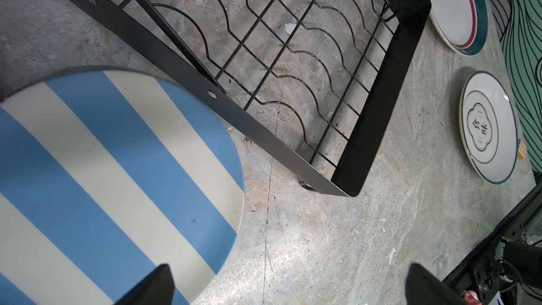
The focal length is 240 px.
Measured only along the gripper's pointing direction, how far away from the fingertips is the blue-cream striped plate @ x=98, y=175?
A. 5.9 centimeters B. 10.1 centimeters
B
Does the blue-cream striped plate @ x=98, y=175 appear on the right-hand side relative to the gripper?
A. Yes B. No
B
